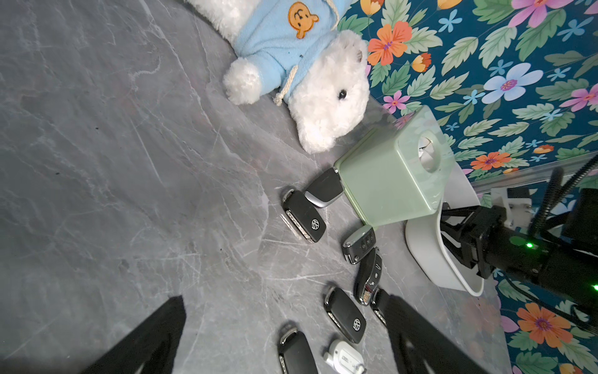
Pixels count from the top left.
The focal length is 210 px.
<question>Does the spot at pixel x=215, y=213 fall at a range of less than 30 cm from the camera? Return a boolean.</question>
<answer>True</answer>
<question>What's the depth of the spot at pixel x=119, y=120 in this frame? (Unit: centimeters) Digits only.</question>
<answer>19.0</answer>
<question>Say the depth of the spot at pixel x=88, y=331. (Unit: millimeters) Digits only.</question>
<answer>146</answer>
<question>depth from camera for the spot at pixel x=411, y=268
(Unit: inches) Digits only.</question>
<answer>15.0</answer>
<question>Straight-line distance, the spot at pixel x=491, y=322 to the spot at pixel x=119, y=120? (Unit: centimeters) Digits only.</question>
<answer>82.3</answer>
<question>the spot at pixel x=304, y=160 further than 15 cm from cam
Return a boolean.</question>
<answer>True</answer>
